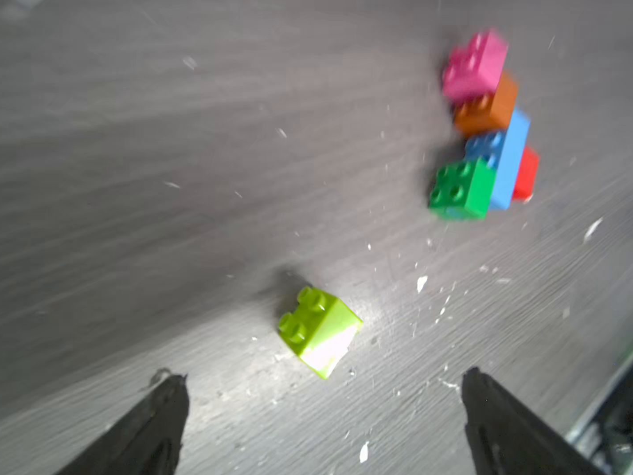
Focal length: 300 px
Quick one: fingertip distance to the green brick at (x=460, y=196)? around 5.6 in
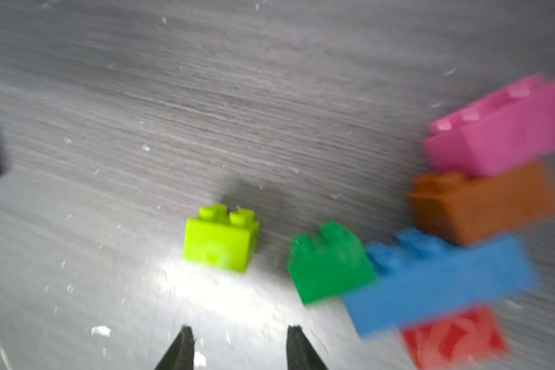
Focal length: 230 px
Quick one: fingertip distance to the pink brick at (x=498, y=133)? around 4.5 in
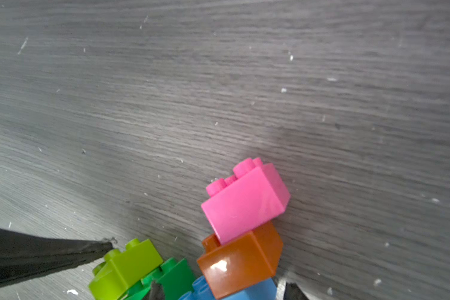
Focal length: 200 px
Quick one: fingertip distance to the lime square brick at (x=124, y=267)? around 2.6 in
